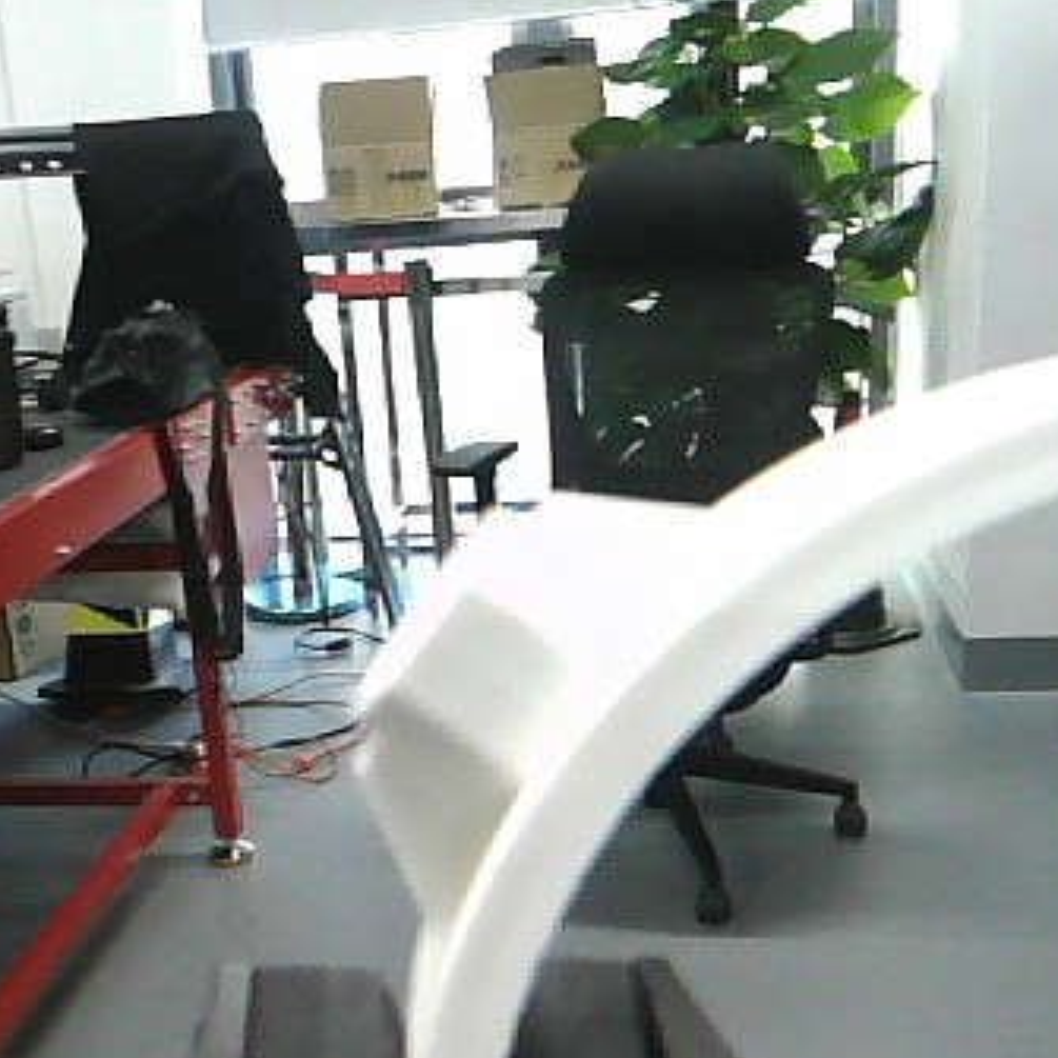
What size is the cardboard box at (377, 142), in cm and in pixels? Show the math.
Actual size ≈ 27.9 cm
Opposite edges: (373, 79), (382, 215)
Apparent size = sqrt((382 - 373)^2 + (215 - 79)^2) = 136 px
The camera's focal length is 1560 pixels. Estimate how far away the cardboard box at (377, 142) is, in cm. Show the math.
Distance from the camera = focal length * actual size / apparent size = 1560 * 27.9 / 136 = 320.0 cm
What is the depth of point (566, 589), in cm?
9.6
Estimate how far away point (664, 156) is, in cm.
247.4
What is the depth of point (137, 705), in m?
3.215
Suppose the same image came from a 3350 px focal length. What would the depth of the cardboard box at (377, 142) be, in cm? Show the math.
Distance from the camera = focal length * actual size / apparent size = 3350 * 27.9 / 136 = 687.2 cm
